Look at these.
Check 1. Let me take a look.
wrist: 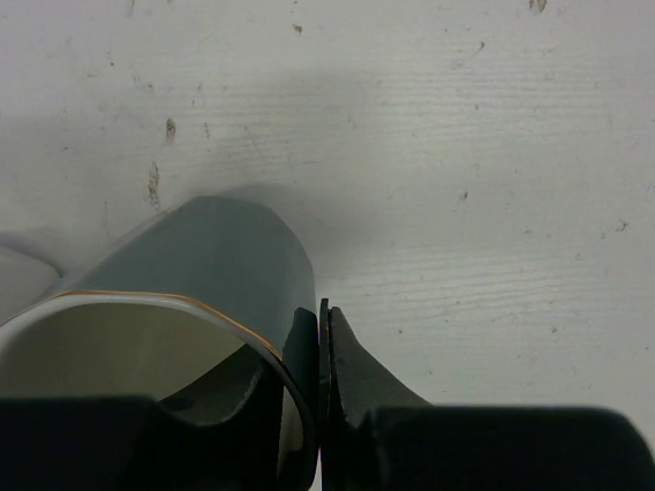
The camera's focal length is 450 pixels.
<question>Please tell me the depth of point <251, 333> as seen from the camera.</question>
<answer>about 9.4 cm</answer>
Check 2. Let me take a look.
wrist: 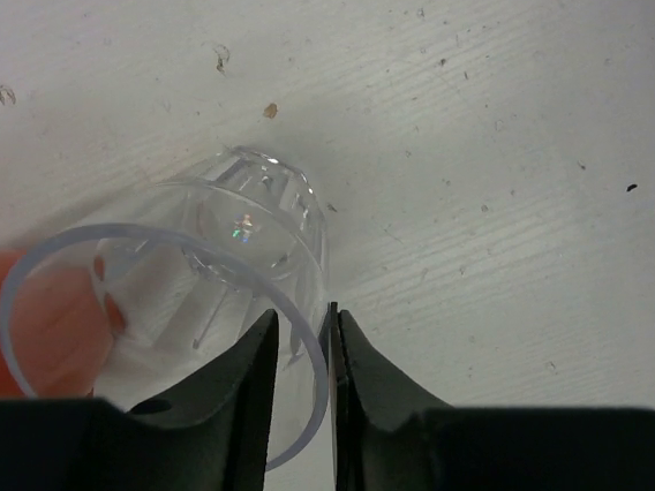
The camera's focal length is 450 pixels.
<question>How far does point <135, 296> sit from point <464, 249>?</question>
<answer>about 14.9 cm</answer>
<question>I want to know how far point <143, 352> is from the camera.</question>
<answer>about 21.2 cm</answer>
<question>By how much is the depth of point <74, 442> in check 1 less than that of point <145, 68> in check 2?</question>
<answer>14.8 cm</answer>
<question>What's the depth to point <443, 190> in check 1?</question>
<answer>about 20.4 cm</answer>
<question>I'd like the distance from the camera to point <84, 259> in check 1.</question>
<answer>about 22.0 cm</answer>
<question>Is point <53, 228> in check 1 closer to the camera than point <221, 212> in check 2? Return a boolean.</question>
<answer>false</answer>
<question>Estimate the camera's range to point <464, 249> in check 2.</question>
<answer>about 19.8 cm</answer>
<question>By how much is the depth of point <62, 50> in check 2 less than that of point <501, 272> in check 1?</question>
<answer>3.3 cm</answer>
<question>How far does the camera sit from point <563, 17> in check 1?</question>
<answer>about 18.3 cm</answer>
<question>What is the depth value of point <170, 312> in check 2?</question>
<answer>about 20.7 cm</answer>
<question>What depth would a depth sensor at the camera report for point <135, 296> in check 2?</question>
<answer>about 20.3 cm</answer>
